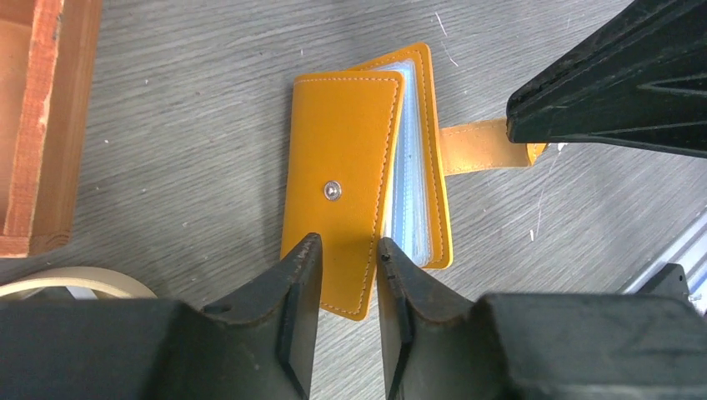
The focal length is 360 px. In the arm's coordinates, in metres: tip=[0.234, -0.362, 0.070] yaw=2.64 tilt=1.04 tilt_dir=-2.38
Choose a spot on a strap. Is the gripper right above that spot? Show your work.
Strap: at (472, 147)
Going straight down, the gripper lands at: (346, 245)
Offset right in the image ≈ 0.048 m
Offset up in the image ≈ 0.041 m
Image right, in the arm's axes = (cos(yaw), sin(yaw)) = (cos(2.64), sin(2.64)) = (-0.877, 0.481)
Image up, in the arm's axes = (-sin(yaw), cos(yaw)) = (-0.481, -0.877)
Move = offset right × image right + offset up × image up = 0.048 × (-0.877, 0.481) + 0.041 × (-0.481, -0.877) = (-0.062, -0.013) m
Target = tip + move = (0.234, -0.362) + (-0.062, -0.013) = (0.172, -0.375) m
Distance to move = √((-0.062)² + (-0.013)²) = 0.063 m
Lined up (within 0.02 m)? 0.063 ≥ 0.02, so no
